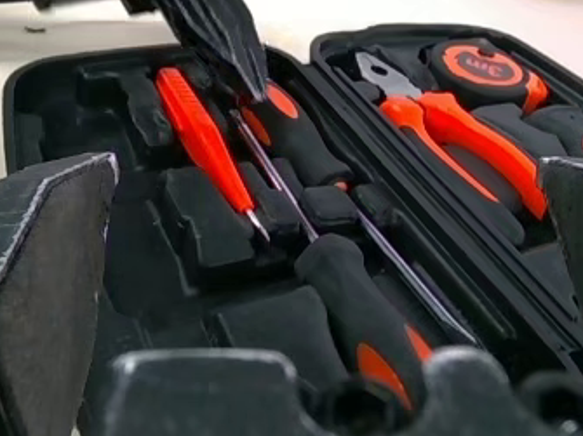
the depth at pixel 87,270?
A: 9 cm
B: 4 cm
C: 2 cm
A: 9 cm
depth of pixel 514,9
A: 56 cm
B: 89 cm
C: 141 cm
D: 35 cm
A: 56 cm
Tell me which of pixel 136,105 and pixel 380,52 is more distant from the lens.
A: pixel 380,52
B: pixel 136,105
A: pixel 380,52
What distance is pixel 253,77 from the camera at?
A: 17 cm
B: 6 cm
C: 30 cm
D: 10 cm
C: 30 cm
If you stretched a string from pixel 380,52 straight to pixel 87,270, how long would it be?
A: 65 cm
B: 31 cm
C: 93 cm
D: 45 cm
B: 31 cm
Need depth of pixel 449,4 from the camera.
A: 55 cm
B: 105 cm
A: 55 cm
